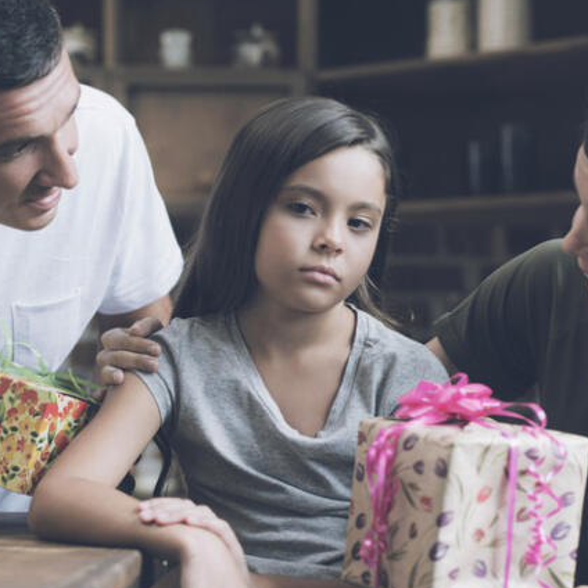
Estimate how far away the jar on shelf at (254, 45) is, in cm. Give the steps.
Edges: (233, 48), (280, 48)
Real size ≈ 12.5 cm
Size in the image = 280 - 233 = 47 px
Focal length ≈ 1050 px
Distance from the camera = focal length * real size / size in the image = 1050 * 12.5 / 47 = 279.3 cm
